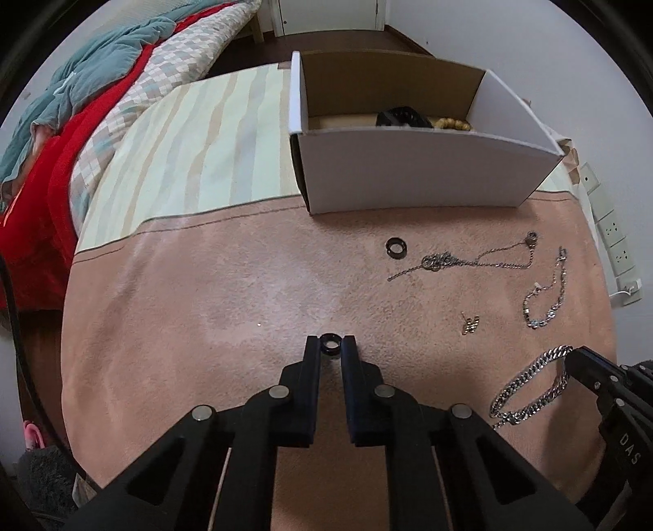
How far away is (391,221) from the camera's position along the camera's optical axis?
161 mm

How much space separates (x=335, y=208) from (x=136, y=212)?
183mm

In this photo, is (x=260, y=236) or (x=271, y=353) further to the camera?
(x=260, y=236)

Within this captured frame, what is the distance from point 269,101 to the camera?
0.215 meters

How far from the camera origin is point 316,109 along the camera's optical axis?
0.193 meters

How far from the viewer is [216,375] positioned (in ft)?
0.430

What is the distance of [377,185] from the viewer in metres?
0.140

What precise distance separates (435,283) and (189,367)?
163mm

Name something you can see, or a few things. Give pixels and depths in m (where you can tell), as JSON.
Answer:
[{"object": "black ring", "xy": [331, 344]}, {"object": "white cardboard box", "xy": [408, 172], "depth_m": 0.128}, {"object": "pink blanket", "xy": [204, 306], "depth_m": 0.145}]

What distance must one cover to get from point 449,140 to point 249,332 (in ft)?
0.504

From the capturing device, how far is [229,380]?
0.428ft

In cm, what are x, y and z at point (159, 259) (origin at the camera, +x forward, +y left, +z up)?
(15.7, 12.7, 1.3)

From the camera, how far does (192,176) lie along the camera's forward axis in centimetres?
18.2

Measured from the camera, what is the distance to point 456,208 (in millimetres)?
164

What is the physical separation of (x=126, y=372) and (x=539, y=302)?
1.020 feet

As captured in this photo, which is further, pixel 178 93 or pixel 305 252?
pixel 178 93

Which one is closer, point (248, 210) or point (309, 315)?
point (309, 315)

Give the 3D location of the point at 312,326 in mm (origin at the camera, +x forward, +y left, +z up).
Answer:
(140, 10, -28)
